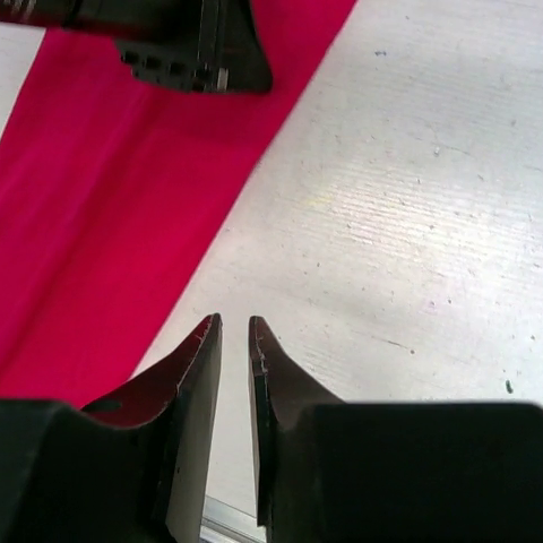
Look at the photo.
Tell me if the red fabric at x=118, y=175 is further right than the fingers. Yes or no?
No.
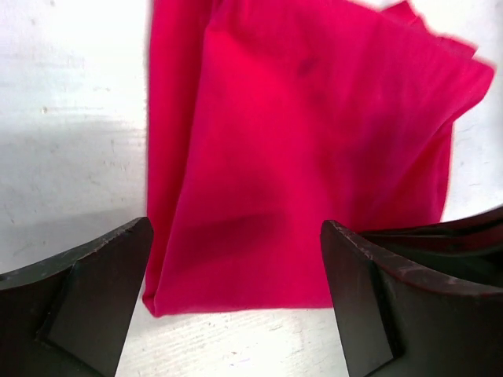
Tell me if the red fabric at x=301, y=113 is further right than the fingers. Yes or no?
Yes.
